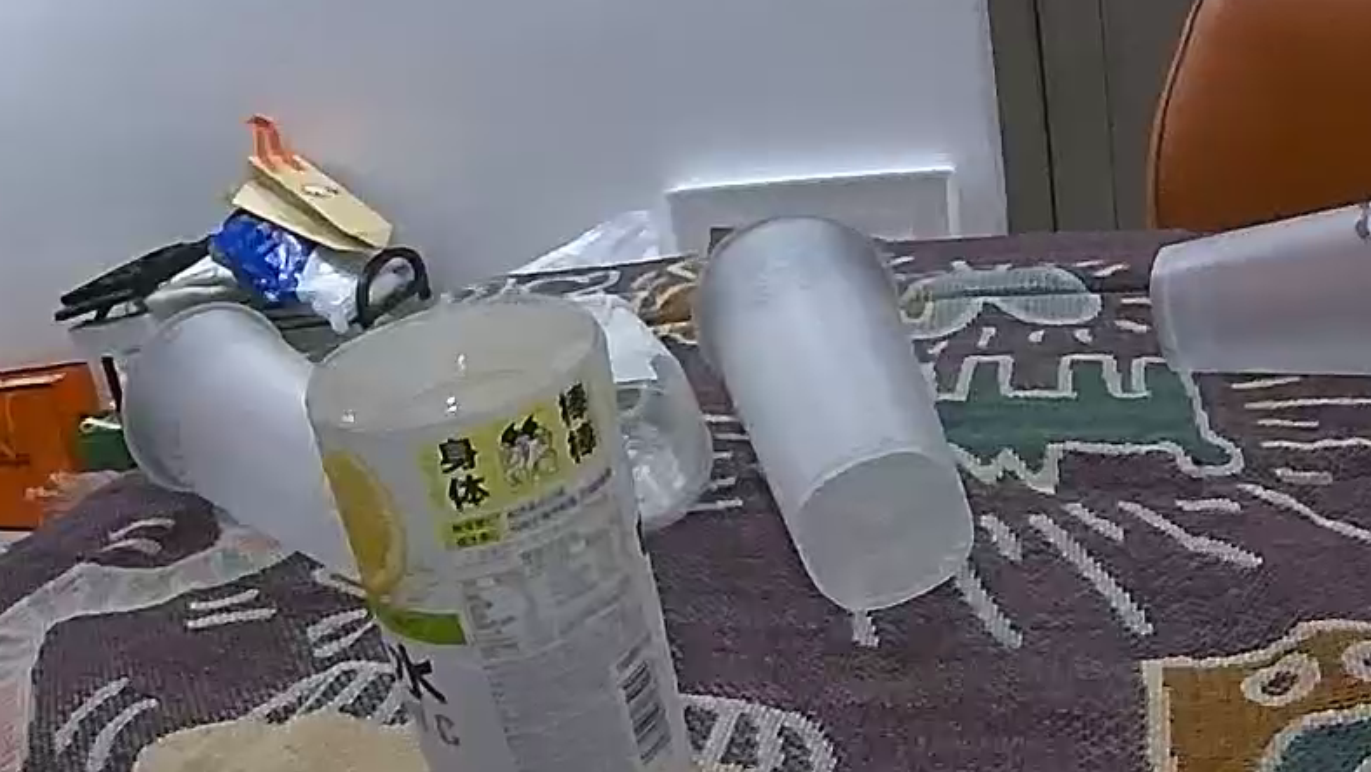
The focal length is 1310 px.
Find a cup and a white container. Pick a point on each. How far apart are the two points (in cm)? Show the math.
Cup: at (796, 305), depth: about 45.3 cm
White container: at (467, 424), depth: about 23.2 cm
Gap across the image: about 9.4 cm
Depth gap = 45.3 - 23.2 = 22.1 cm
Total distance = sqrt(gap across the image^2 + depth gap^2) = sqrt(9.4^2 + 22.1^2) = 24.0 cm
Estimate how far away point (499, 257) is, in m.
2.158
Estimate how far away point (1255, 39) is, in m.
0.860
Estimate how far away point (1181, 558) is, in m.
0.384
